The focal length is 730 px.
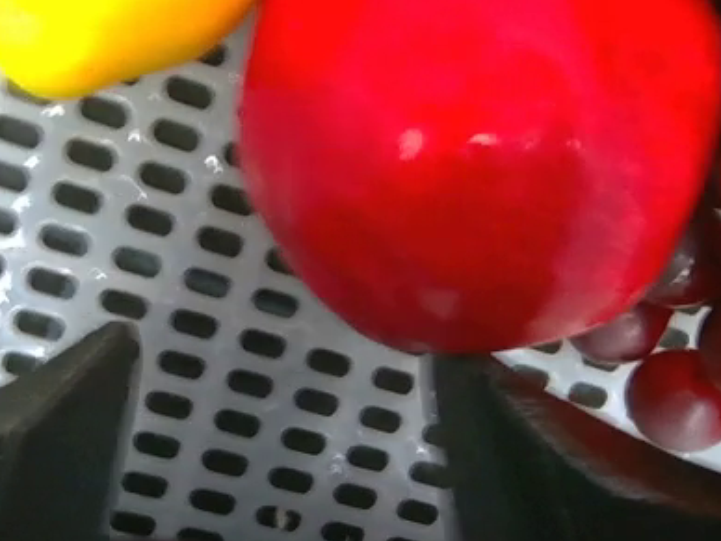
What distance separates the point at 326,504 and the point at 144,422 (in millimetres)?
46

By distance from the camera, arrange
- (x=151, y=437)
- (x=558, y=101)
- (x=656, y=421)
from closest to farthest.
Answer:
(x=558, y=101) < (x=656, y=421) < (x=151, y=437)

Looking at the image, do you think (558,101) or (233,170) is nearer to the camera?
(558,101)

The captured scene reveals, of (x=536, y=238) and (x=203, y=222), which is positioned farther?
(x=203, y=222)

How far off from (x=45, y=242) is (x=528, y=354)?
0.372 feet

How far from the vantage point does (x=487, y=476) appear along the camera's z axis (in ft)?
0.335

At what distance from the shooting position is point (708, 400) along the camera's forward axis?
13.7 cm

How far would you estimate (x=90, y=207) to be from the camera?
0.501 ft

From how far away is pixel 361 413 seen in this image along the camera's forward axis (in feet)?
0.557

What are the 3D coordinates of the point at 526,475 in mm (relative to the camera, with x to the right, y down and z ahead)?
(19, 24, 87)

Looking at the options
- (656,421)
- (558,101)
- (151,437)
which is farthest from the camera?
(151,437)

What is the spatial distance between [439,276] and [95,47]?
59 millimetres

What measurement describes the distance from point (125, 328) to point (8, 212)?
47 mm

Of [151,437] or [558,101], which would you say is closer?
[558,101]

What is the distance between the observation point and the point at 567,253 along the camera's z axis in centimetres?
10.2

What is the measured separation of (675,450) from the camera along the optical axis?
0.142m

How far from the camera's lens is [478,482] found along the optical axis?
4.17 inches

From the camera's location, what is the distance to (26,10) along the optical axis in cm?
9.5

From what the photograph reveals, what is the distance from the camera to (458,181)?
0.315 ft

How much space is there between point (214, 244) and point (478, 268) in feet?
0.247

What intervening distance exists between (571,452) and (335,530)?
10.9cm

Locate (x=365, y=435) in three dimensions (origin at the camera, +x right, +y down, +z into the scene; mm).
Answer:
(1, 38, 170)

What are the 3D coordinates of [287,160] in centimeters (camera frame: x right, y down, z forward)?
(-1.1, -1.6, 10.7)
